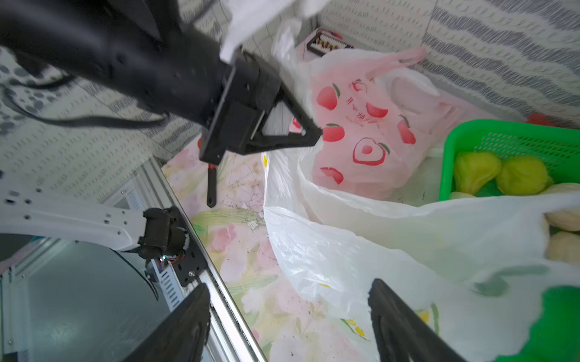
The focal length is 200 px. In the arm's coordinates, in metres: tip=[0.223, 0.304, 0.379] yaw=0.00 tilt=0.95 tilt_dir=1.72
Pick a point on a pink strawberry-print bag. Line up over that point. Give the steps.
Pink strawberry-print bag: pixel (381, 128)
Going straight down, the gripper lands at: (323, 289)
Error right in the image ≈ 0.145 m
Error up in the image ≈ 0.280 m
Image right, in the arm's axes = (cos(yaw), sin(yaw)) = (cos(0.00), sin(0.00)) = (1.000, 0.000)
Image up, in the arm's axes = (-sin(yaw), cos(yaw)) = (0.000, 1.000)
Move = error right × image right + error up × image up = 0.145 × (1.000, 0.000) + 0.280 × (0.000, 1.000) = (0.145, 0.280) m
Goal = tip + move = (0.223, 0.304) + (0.145, 0.280) = (0.368, 0.584) m
Distance to move = √(0.145² + 0.280²) = 0.315 m
Lined up before the move (within 0.02 m)? 0.315 ≥ 0.02, so no
